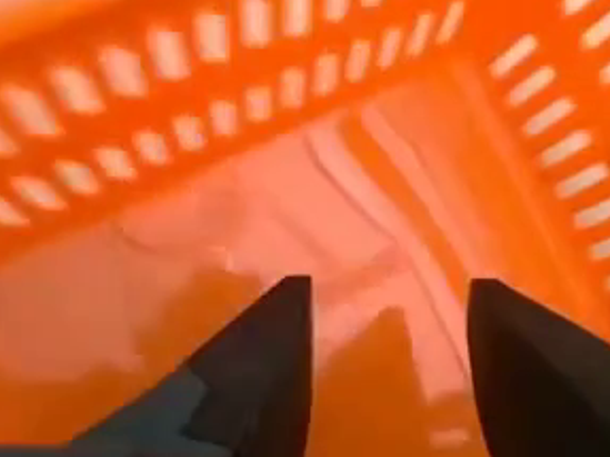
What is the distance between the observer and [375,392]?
14.2cm

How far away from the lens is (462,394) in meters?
0.14

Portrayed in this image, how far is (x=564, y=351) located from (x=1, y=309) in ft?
0.36

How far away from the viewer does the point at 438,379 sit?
144mm

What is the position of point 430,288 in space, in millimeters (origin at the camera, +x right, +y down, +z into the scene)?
(27, 13, 147)

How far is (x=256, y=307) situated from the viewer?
0.317ft

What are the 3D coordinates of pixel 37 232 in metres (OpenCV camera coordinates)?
(-0.053, 0.001, 0.139)

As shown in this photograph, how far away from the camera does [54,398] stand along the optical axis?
0.14 m

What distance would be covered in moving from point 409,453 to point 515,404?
0.193ft

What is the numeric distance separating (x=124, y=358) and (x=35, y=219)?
32 mm

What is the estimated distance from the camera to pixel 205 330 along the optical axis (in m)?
0.14

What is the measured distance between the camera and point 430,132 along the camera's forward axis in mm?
154

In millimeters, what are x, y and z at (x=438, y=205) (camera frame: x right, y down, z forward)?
(30, -5, 151)

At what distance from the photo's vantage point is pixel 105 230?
0.474ft

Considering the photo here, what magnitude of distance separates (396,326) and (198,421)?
8.5 centimetres

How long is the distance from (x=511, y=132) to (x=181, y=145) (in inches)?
2.93

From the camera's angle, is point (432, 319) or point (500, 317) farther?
point (432, 319)

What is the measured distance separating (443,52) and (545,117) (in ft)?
0.09

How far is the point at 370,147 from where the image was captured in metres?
0.15

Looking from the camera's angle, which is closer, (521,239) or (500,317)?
(500,317)

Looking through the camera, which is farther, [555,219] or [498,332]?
[555,219]
